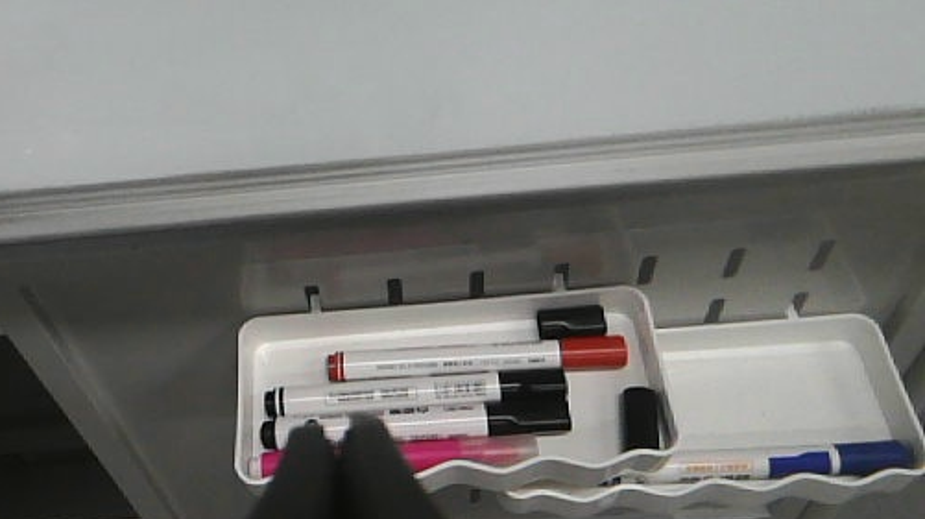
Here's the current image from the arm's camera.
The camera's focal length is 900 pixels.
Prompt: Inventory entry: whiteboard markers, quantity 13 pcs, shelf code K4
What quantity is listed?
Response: 13 pcs

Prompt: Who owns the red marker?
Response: Can't tell from the photo.

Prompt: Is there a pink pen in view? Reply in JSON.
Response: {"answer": "yes"}

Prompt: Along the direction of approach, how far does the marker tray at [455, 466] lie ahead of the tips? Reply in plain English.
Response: The along-axis distance from the fingertips to the marker tray at [455, 466] works out to 23.7 centimeters.

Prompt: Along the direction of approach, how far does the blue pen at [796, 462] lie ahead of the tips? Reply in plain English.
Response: To be level with the blue pen at [796, 462], the gripper must still advance 26.2 centimeters.

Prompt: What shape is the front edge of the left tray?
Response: Its front edge is wavy.

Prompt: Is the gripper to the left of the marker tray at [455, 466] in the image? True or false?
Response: true

